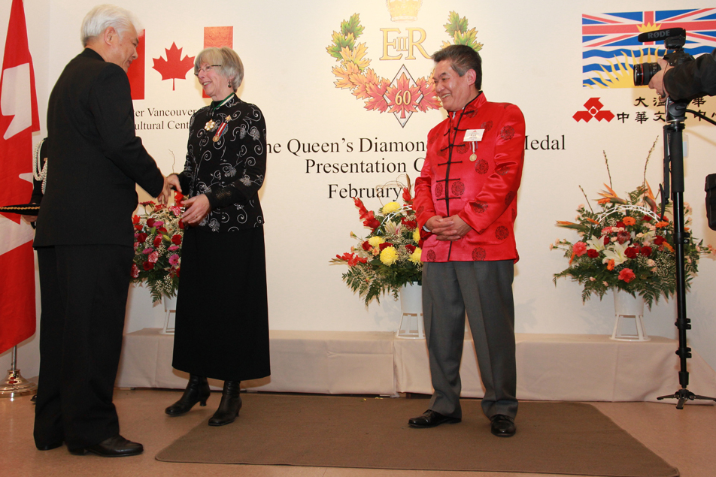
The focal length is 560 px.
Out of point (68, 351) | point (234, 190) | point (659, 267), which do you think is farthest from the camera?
point (659, 267)

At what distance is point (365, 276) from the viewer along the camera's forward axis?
328 cm

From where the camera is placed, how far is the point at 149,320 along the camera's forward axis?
154 inches

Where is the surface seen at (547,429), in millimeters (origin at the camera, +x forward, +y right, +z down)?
(2531, 844, 852)

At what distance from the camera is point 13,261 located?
323 cm

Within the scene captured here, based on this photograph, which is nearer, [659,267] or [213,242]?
[213,242]

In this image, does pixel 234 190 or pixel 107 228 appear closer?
pixel 107 228

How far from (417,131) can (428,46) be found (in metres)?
0.57

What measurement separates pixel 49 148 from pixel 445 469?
74.9 inches

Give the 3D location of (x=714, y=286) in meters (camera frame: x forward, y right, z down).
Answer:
(3.48, 2.18, 0.29)

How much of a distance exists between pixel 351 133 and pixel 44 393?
7.92 feet

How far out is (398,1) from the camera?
12.4 ft

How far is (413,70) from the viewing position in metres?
3.79

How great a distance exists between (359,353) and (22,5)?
2929 mm

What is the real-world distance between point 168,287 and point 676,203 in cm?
279

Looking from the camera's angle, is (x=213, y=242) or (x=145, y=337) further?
(x=145, y=337)

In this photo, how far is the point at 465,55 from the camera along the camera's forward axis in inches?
99.5

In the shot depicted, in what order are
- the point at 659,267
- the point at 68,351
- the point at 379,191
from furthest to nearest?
the point at 379,191, the point at 659,267, the point at 68,351

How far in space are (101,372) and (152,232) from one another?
156 cm

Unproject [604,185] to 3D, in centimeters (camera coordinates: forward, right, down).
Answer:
(360, 156, -34)

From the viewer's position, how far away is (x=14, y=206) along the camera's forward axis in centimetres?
284

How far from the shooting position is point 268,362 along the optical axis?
267cm

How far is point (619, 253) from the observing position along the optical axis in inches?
125
